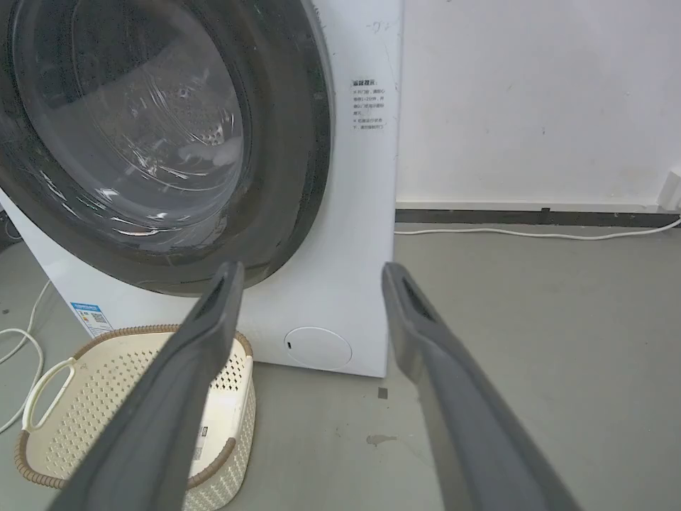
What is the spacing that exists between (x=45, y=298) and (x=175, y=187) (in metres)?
0.731

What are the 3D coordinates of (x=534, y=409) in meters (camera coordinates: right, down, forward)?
(0.310, 0.249, 0.589)

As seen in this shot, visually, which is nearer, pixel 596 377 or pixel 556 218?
pixel 596 377

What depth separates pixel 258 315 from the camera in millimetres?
551

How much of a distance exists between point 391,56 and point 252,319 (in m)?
0.422

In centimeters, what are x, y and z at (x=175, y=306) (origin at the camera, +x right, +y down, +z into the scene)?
(-28.4, 8.7, 56.9)

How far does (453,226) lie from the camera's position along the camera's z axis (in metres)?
1.012

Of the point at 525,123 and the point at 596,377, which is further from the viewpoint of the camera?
the point at 525,123

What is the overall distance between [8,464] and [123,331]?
0.310 m

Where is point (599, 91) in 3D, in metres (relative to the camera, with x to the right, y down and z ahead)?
(0.558, -0.355, 0.789)

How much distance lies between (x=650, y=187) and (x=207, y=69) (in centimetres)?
105.6

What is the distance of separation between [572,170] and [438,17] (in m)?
0.486

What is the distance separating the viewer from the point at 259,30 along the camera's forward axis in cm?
27.2

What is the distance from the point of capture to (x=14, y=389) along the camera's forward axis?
0.623m

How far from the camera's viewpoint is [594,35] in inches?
28.78

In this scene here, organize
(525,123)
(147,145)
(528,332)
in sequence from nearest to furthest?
(147,145), (528,332), (525,123)

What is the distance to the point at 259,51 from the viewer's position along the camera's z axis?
0.928ft

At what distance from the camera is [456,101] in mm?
835

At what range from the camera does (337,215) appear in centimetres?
41.7

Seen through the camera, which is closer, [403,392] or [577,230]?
[403,392]

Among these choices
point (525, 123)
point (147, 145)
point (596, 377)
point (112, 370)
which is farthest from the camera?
point (525, 123)

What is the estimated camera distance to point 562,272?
0.843 m

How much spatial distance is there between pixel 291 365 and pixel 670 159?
99.0cm
